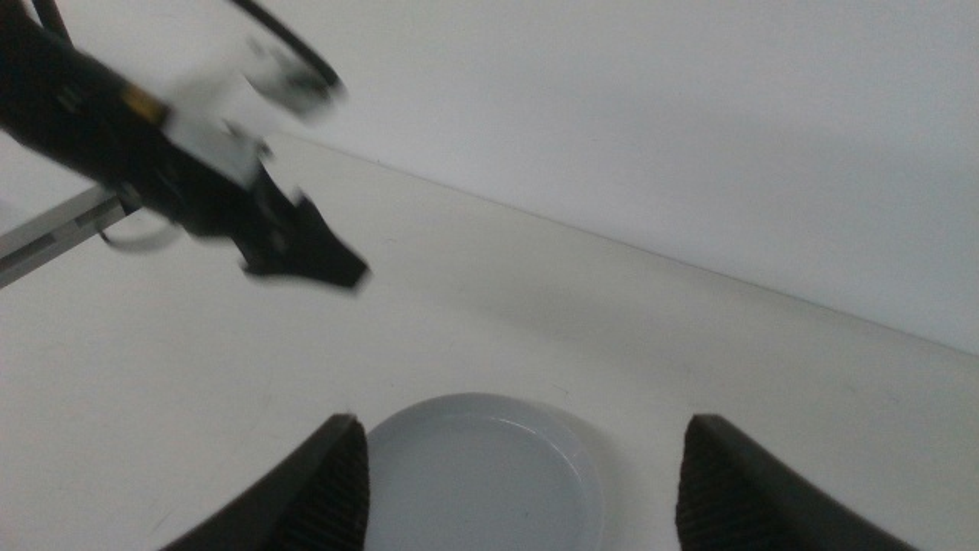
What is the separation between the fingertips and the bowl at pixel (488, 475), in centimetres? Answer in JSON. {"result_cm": 40.9}
